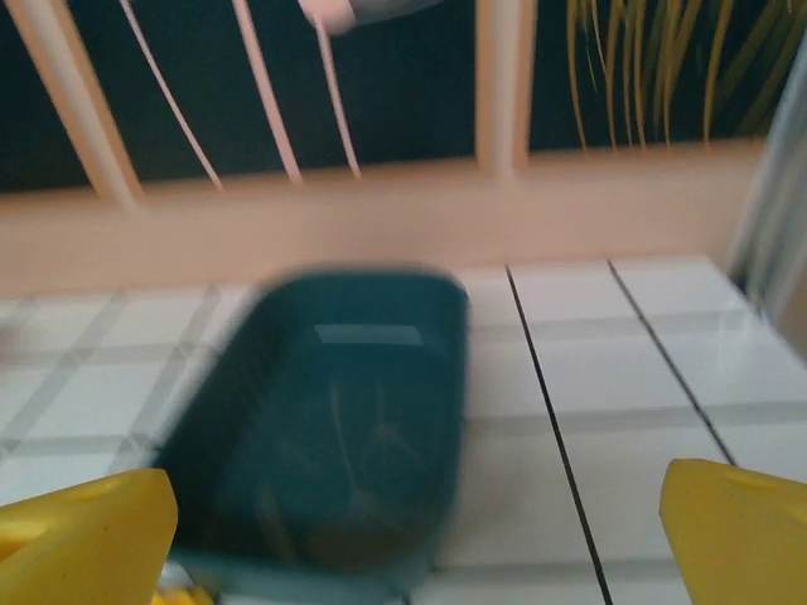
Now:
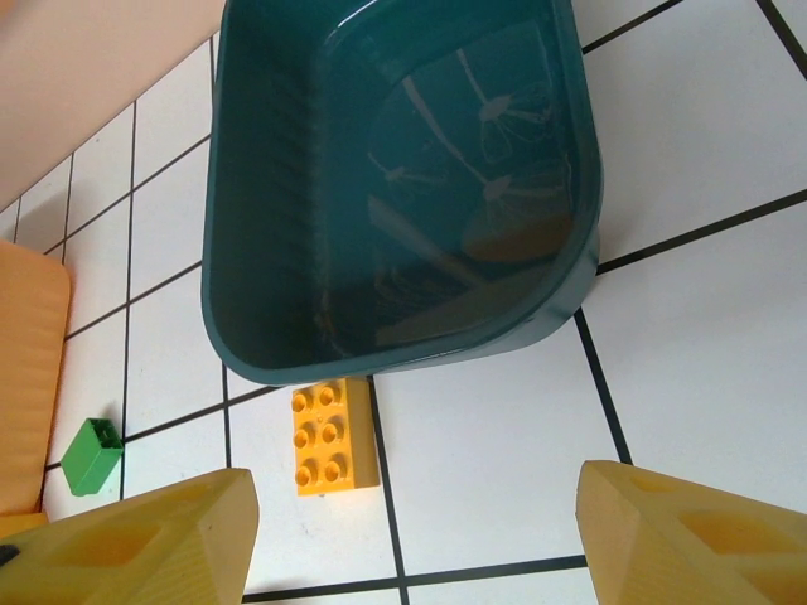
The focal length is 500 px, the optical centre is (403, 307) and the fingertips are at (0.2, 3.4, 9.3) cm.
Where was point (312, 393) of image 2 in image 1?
[167, 597]
